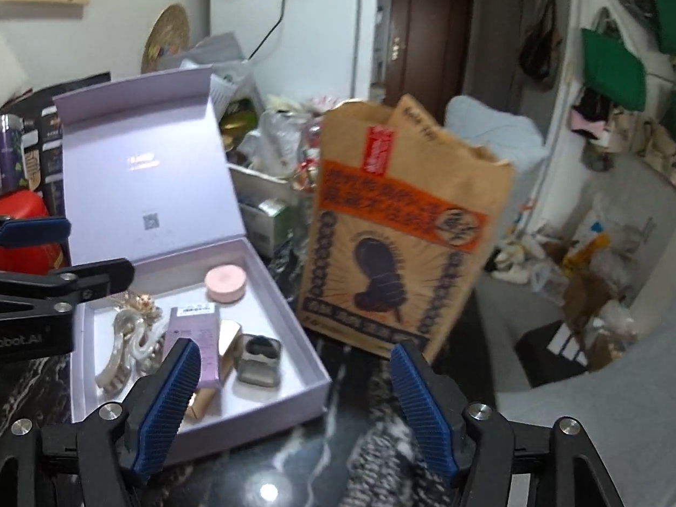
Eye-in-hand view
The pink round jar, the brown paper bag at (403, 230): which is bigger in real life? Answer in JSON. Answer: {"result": "brown paper bag"}
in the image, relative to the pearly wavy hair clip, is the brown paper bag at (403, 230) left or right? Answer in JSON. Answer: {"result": "right"}
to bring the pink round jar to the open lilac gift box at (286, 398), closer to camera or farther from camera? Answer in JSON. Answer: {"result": "closer"}
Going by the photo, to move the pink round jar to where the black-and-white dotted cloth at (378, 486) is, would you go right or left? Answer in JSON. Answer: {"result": "right"}
